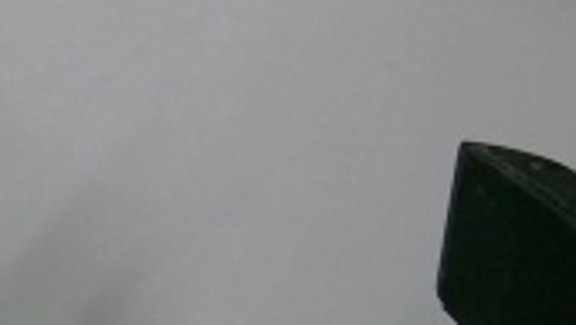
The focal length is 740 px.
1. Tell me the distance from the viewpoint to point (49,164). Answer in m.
0.179 m
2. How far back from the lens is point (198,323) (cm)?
17.3 cm
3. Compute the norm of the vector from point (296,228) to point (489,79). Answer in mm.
94 mm
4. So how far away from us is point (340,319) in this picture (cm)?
18.9 cm
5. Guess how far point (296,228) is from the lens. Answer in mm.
198 mm
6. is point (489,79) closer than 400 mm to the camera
Yes
